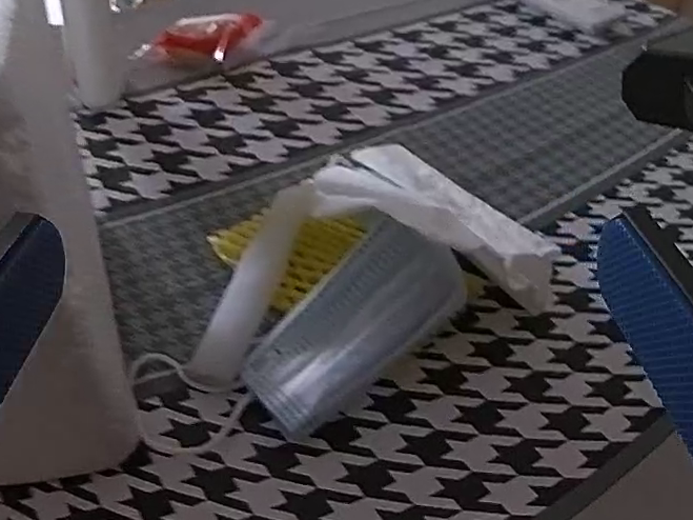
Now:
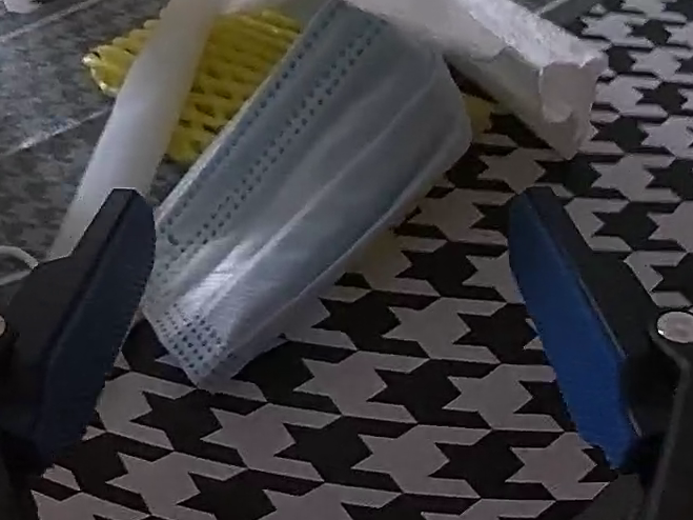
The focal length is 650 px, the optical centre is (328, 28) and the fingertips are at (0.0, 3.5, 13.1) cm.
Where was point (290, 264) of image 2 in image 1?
[352, 366]
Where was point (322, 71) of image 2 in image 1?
[377, 255]
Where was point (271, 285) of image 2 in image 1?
[341, 377]
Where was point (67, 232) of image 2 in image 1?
[203, 348]
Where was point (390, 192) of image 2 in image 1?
[412, 328]
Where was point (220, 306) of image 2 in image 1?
[308, 389]
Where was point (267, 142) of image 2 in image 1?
[341, 295]
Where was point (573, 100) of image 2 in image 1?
[533, 277]
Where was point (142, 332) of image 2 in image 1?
[254, 406]
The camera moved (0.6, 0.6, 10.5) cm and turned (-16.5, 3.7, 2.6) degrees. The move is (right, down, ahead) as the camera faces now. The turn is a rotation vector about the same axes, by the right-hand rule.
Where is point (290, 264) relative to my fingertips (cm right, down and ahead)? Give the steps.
In image 1: (352, 366)
Lens distortion: too large to triangulate
Depth by eye: about 13.3 cm
Right of the camera: about -0.8 cm
Down from the camera: about 5.1 cm
From the fingertips = (right, down, depth) - fingertips = (-0.8, 5.1, 13.3) - (0.0, 3.5, 13.1) = (-0.8, 1.6, 0.2) cm
Between the fingers? maybe
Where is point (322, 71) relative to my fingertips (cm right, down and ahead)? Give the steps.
In image 1: (377, 255)
Lens distortion: too large to triangulate
Depth by eye: about 14.6 cm
Right of the camera = (x - centre x) * depth / focal length = (322 - 328) * 14.6 / 650 = -0.1 cm
Down from the camera = (y - centre y) * depth / focal length = (71 - 28) * 14.6 / 650 = 1.0 cm
From the fingertips = (right, down, depth) - fingertips = (-0.1, 1.0, 14.6) - (0.0, 3.5, 13.1) = (-0.1, -2.5, 1.5) cm
Between the fingers? no
